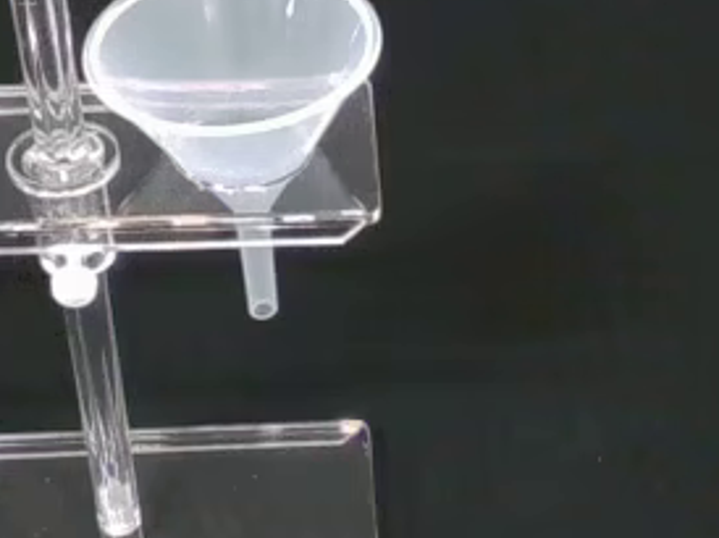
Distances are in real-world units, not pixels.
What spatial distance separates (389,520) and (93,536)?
0.114 m

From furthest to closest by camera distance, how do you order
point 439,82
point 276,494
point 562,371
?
point 439,82 → point 562,371 → point 276,494

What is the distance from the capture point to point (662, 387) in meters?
0.680

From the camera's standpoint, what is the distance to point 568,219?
2.504ft

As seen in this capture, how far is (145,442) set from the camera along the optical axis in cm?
65.6

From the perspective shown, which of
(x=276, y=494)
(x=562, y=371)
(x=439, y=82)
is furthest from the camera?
(x=439, y=82)

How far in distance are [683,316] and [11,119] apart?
334mm

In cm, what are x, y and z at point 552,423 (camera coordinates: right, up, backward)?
(8.0, -6.4, -66.5)

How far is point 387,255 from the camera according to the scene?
74.3 cm

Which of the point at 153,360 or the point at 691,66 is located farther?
the point at 691,66

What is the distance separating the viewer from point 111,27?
0.475m

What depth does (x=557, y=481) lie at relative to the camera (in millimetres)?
641

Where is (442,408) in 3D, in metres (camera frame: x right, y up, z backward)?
(0.035, -0.058, -0.671)

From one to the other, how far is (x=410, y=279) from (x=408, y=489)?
12.5 centimetres

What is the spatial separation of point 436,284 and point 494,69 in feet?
0.584

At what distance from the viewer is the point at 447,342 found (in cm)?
70.0

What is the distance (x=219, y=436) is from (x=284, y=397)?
3.4 cm

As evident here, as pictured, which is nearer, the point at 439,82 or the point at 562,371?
the point at 562,371

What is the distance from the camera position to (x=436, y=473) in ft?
2.112

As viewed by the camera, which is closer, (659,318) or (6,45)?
(659,318)

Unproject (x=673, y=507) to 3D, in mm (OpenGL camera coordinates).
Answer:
(122, -93, -632)

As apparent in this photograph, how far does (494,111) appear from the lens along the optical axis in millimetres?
830

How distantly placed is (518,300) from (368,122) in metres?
0.239
